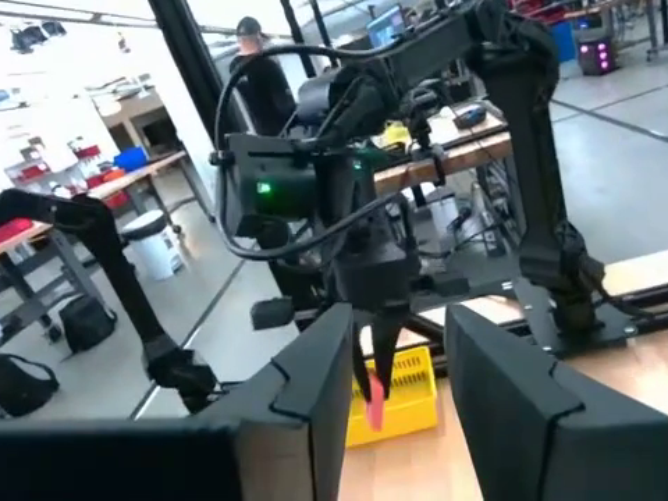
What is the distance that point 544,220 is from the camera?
21.90 inches

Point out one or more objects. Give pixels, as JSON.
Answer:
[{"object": "yellow bin", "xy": [397, 394]}]

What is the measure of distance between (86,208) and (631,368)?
2.371 feet

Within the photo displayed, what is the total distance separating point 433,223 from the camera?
9.452 ft

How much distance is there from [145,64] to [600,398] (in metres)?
5.93

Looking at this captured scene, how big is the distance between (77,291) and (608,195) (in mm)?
4050

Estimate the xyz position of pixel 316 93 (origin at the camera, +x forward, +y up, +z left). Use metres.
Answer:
(0.386, 0.134, 0.014)

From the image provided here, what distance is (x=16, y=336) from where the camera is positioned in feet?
12.04

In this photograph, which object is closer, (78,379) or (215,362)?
(215,362)

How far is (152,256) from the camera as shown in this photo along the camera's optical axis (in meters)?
4.38

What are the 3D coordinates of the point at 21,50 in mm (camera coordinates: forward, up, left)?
(4696, 2010, 3131)

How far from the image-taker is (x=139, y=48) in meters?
5.08

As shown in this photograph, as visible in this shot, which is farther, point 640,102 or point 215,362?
point 640,102

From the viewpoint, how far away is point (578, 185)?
3046mm

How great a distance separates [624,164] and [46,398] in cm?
424.0

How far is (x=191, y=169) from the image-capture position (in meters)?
5.63

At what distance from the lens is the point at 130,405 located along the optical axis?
2.64m

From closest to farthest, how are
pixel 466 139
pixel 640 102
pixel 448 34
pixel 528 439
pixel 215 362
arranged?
1. pixel 528 439
2. pixel 448 34
3. pixel 466 139
4. pixel 215 362
5. pixel 640 102
